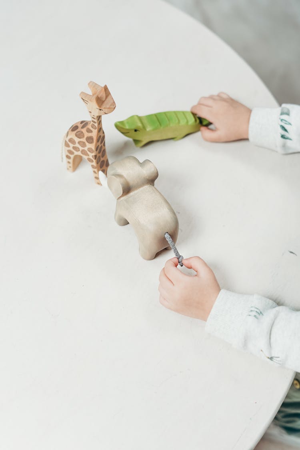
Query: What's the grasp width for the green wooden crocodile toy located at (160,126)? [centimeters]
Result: 3.5
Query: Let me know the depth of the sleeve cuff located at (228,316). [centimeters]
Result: 83.5
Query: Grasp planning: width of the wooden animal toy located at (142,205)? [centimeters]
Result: 6.0
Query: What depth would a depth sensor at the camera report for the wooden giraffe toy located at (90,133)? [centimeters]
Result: 88.0
